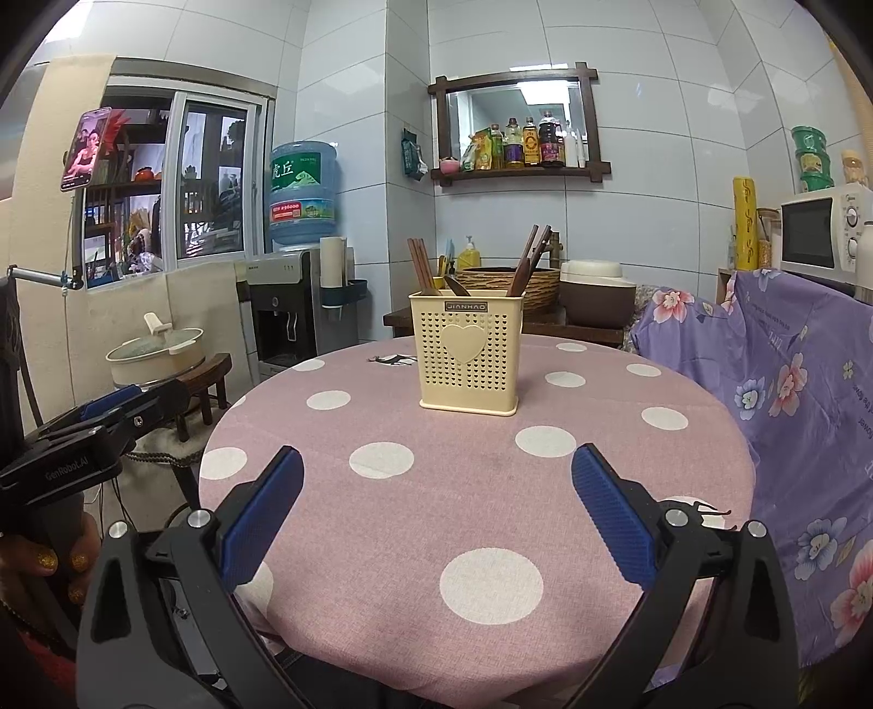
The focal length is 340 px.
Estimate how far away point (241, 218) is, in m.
1.116
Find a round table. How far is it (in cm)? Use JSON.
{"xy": [437, 492], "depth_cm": 28.9}
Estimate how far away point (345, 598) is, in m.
0.174
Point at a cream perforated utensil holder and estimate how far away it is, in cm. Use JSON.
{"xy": [468, 358], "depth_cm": 41.9}
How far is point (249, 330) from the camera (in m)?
1.163
